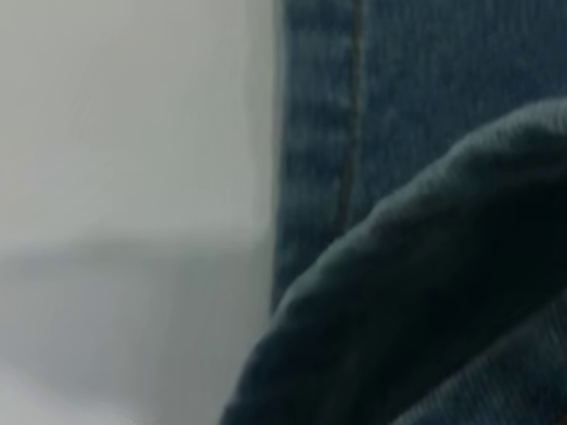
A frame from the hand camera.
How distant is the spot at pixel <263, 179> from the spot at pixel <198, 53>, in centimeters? 3.3 cm
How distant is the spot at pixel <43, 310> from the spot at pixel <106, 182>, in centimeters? 3.2 cm
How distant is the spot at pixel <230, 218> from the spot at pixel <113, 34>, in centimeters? 5.0 cm
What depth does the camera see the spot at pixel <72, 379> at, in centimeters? 23.2 cm
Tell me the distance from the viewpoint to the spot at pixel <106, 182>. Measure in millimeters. 240 mm
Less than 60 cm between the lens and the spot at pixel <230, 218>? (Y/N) Y
